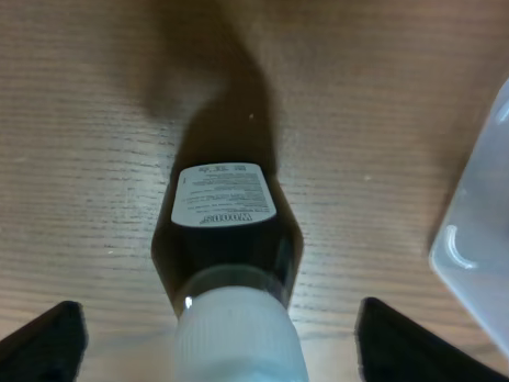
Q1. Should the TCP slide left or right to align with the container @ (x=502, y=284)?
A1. To grasp the container @ (x=502, y=284), the jaws have to slide right.

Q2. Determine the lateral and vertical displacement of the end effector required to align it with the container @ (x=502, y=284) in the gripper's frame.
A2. The in-plane displacement from the gripper axis to the container @ (x=502, y=284) amounts to 16.5 cm to the right and 6.3 cm down.

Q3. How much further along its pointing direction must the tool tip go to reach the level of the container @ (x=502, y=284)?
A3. The forward offset of the container @ (x=502, y=284) from the gripper's fingertips along the tool axis is 8.6 cm.

